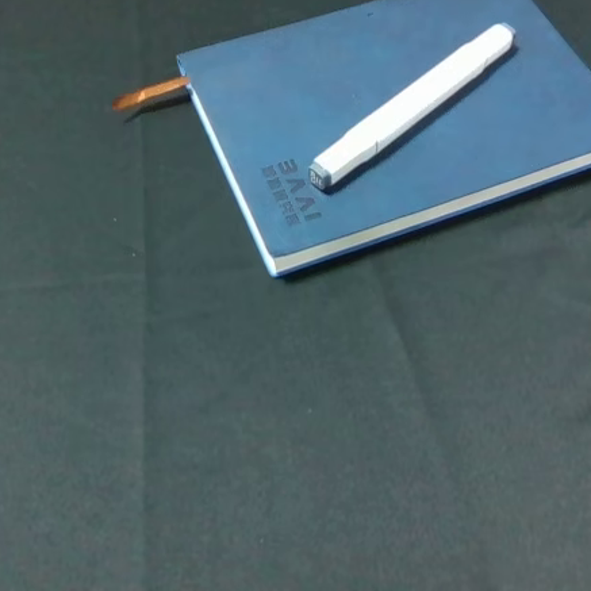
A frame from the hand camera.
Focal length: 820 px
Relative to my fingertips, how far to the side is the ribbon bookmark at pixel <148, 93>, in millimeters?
I'd say 82 mm left.

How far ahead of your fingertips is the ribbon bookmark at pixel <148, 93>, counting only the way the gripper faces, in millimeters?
358 mm along the approach axis.

